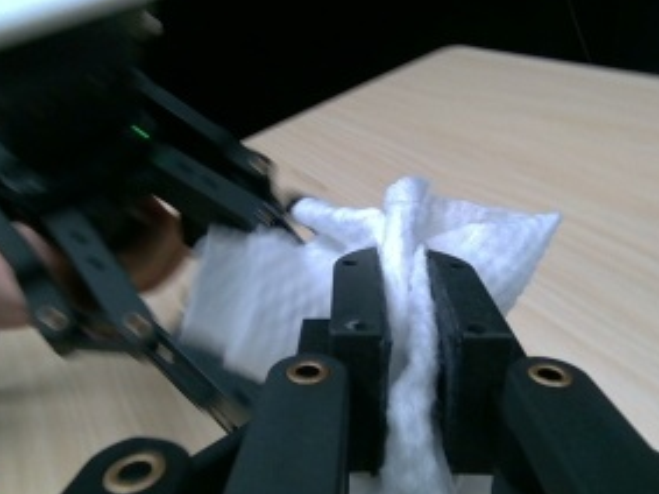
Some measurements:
The depth at the white wipe @ (404, 255) is 9.9 cm.
From where the picture was taken, pixel (17, 238) is about 14.9 cm away.
From where the picture was taken, pixel (457, 478) is about 7.8 cm away.
